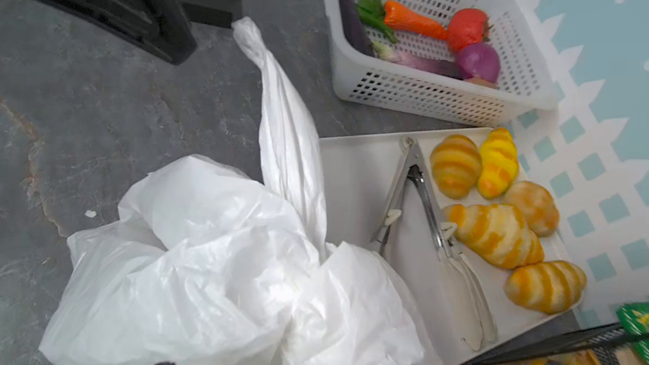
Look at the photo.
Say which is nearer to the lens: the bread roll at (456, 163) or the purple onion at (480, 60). Pretty sure it's the bread roll.
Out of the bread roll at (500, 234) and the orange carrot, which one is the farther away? The orange carrot is farther.
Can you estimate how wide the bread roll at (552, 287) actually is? roughly 2.4 inches
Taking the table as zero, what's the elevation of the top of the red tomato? It reaches 3.1 inches.
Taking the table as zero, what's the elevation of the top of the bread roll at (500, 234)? It reaches 2.0 inches.
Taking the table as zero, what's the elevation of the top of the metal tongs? It reaches 1.6 inches.
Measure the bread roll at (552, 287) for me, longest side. Estimated 3.8 inches.
